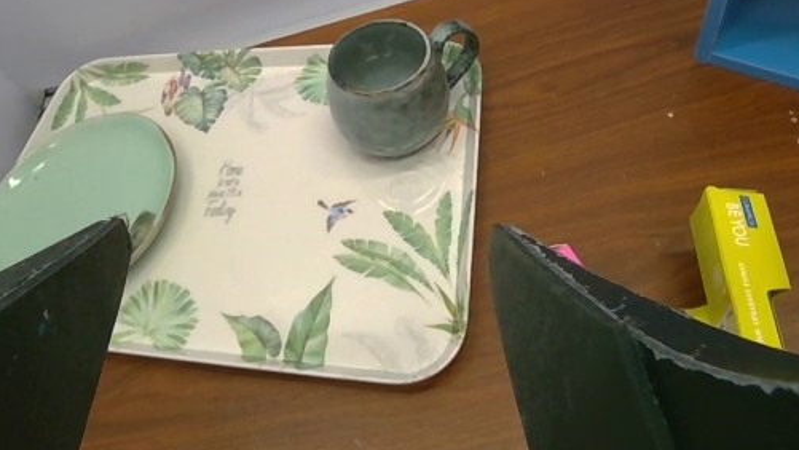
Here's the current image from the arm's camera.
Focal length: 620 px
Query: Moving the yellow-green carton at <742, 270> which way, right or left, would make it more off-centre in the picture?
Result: right
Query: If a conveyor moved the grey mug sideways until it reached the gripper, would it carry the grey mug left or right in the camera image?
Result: left
